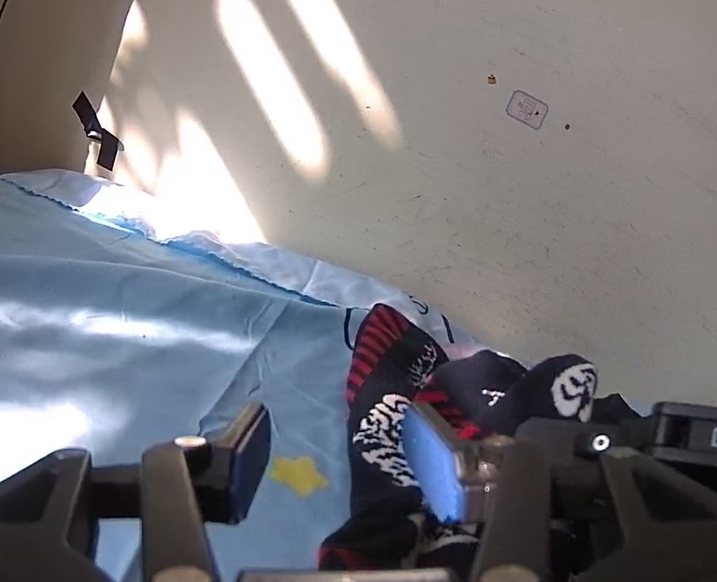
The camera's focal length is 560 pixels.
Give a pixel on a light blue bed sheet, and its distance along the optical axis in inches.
(35, 298), 11in

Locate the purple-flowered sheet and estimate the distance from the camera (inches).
Not in this picture

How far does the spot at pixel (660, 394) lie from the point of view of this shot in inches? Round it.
21

